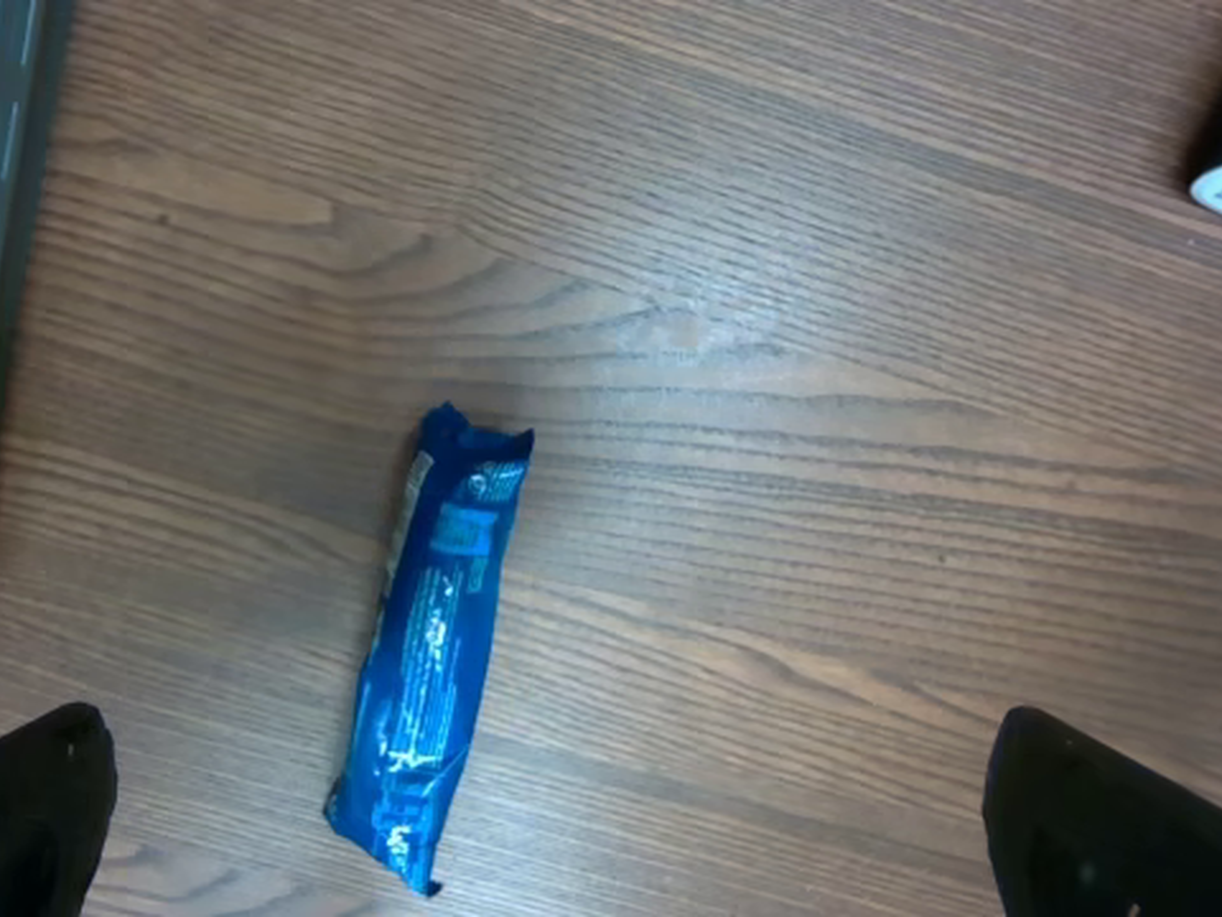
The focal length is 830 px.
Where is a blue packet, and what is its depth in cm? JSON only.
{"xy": [423, 673], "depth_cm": 30.8}
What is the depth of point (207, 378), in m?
0.327
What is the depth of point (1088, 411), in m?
0.345
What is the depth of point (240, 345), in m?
0.326
